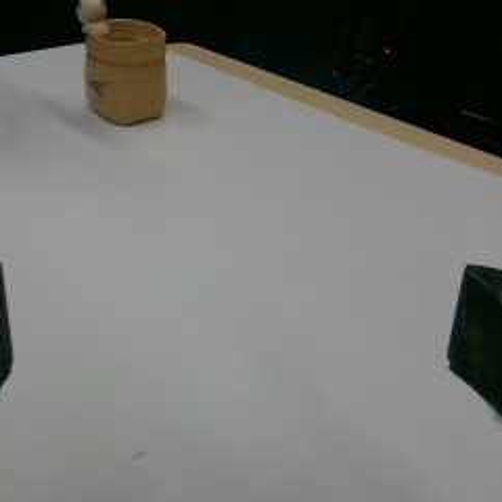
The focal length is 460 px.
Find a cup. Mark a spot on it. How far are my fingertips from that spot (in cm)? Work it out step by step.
Where the fingertips would meet: at (225, 276), depth ~ 11.2 cm
Cup: at (126, 72), depth ~ 40.0 cm
Forward = object depth - fingertip depth = 40.0 - 11.2 = 28.8 cm
Right of the fingertips ~ -6.5 cm
Down from the fingertips ~ -16.4 cm
Distance = sqrt(forward**2 + right**2 + down**2) = sqrt(28.8**2 + (-6.5)**2 + (-16.4)**2) = 33.8 cm
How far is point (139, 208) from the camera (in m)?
0.33
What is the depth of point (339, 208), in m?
0.34
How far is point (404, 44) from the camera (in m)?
1.71
